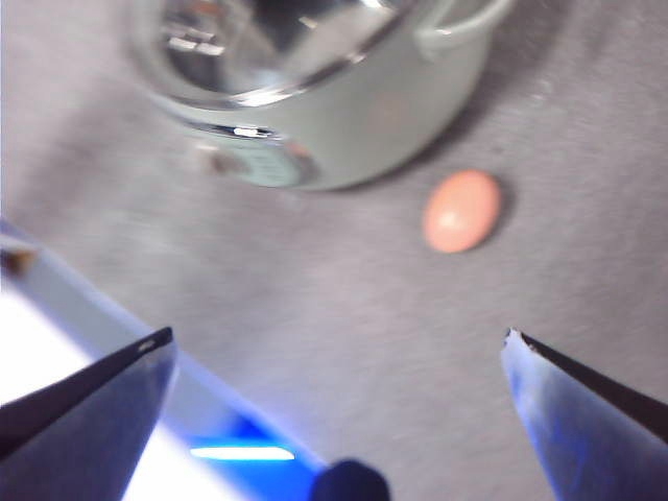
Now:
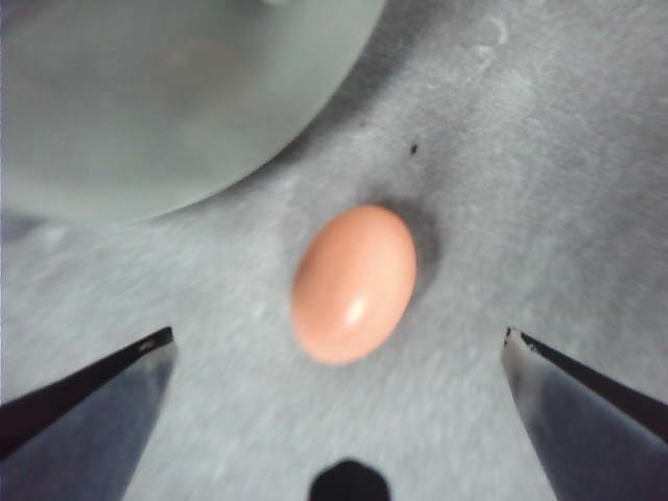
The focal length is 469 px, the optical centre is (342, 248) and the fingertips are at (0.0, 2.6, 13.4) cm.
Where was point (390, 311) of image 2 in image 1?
[480, 224]
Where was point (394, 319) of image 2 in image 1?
[482, 231]
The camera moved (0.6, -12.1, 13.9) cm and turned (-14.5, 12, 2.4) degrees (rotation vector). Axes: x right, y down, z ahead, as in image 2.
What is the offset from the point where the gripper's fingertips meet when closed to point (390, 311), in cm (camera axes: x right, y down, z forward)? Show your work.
Match in image 1: (480, 224)
Lens distortion: small
Corrected for the turn = (480, 224) rotated by (14.5, -12, -2.4) degrees = (378, 100)
Shift in y = 100 - 311 = -211 px
Pixels from centre = 100 - 248 = -148 px
Depth = (focal length * move down - pixels from centre * move ahead) / shift = (469 * (-12.1) - (-148) * 13.9) / (-211) = (-5674.9 - (-2057.2)) / (-211) = -3617.7 / (-211) = 17.1 cm
Right of the camera = (x - centre x) * depth / focal length = (390 - 342) * 17.1 / 469 = 1.8 cm
Down from the camera = (y - centre y) * depth / focal length = (311 - 248) * 17.1 / 469 = 2.3 cm
Offset = (right, down, depth) - fingertips = (1.8, 2.3, 17.1) - (0.0, 2.6, 13.4) = (1.8, -0.3, 3.7) cm
If I closed now, would that point be between the fingertips? no
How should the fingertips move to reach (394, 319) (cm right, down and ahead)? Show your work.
Match in image 1: (482, 231)
Lens distortion: small
Corrected for the turn = (482, 231) rotated by (14.5, -12, -2.4) degrees = (380, 107)
Shift in y = 107 - 319 = -212 px
Pixels from centre = 107 - 248 = -141 px
Depth = (focal length * move down - pixels from centre * move ahead) / shift = (469 * (-12.1) - (-141) * 13.9) / (-212) = (-5674.9 - (-1959.9)) / (-212) = -3715 / (-212) = 17.5 cm
Right of the camera = (x - centre x) * depth / focal length = (394 - 342) * 17.5 / 469 = 1.9 cm
Down from the camera = (y - centre y) * depth / focal length = (319 - 248) * 17.5 / 469 = 2.6 cm
Offset = (right, down, depth) - fingertips = (1.9, 2.6, 17.5) - (0.0, 2.6, 13.4) = (1.9, 0.0, 4.1) cm
If I closed now, would that point be between the fingertips? no
